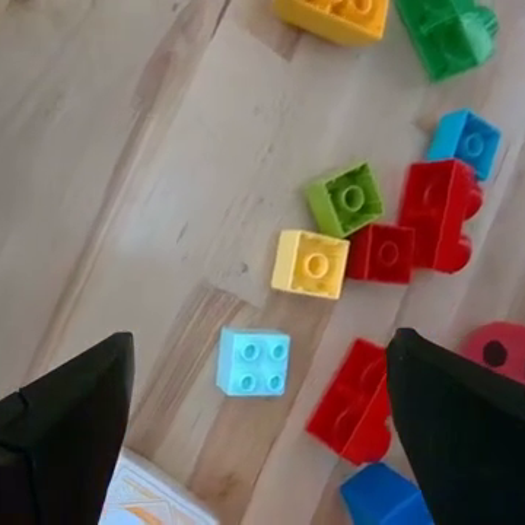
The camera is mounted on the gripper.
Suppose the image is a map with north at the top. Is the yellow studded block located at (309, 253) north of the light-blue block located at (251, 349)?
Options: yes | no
yes
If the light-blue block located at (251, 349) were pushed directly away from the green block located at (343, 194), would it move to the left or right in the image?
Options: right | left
left
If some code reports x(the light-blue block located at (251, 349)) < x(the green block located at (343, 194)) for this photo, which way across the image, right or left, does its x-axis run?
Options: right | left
right
